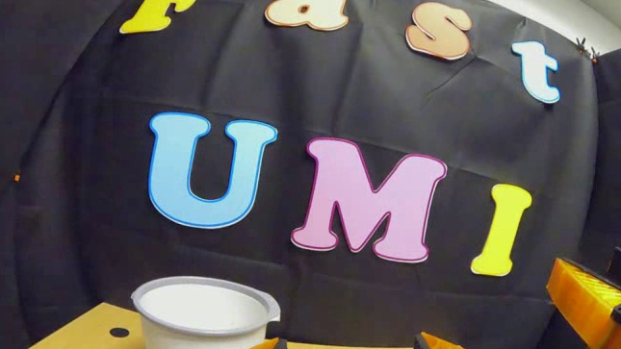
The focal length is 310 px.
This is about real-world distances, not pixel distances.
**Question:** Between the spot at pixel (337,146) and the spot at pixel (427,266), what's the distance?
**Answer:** 434 mm

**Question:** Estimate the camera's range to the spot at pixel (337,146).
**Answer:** 767 mm

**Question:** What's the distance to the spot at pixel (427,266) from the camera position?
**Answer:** 742 mm

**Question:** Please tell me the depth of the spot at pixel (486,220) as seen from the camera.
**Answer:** 753 mm

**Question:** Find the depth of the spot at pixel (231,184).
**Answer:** 748 mm

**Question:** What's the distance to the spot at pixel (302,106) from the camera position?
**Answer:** 778 mm

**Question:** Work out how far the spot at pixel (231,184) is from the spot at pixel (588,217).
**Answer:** 1177 mm

